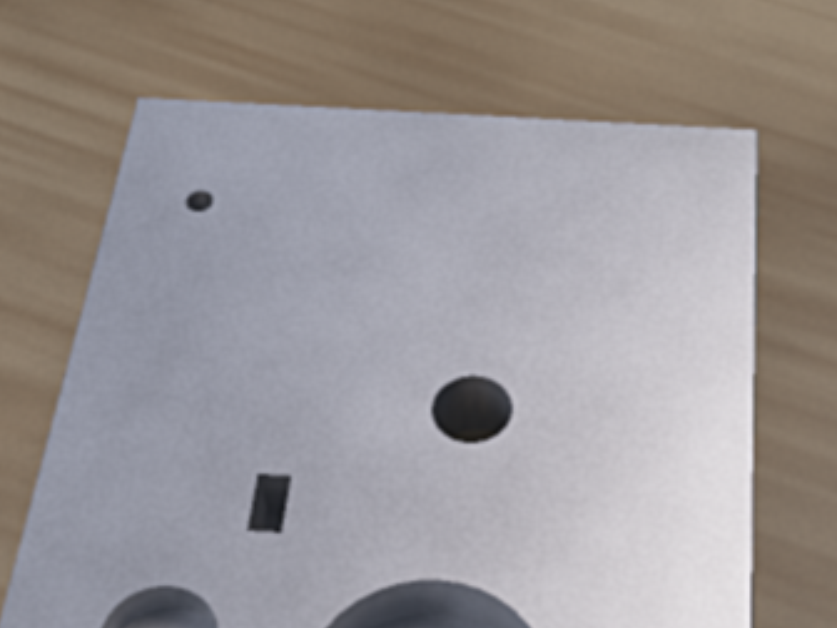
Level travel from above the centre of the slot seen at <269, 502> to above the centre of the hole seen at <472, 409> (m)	0.031
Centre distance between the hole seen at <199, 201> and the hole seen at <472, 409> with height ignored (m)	0.057
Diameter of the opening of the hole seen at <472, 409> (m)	0.012
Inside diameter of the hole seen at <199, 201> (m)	0.004
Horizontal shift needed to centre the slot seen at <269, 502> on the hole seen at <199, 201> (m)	0.056
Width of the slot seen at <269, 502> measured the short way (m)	0.005
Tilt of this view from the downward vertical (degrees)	37
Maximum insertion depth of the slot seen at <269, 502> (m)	0.010
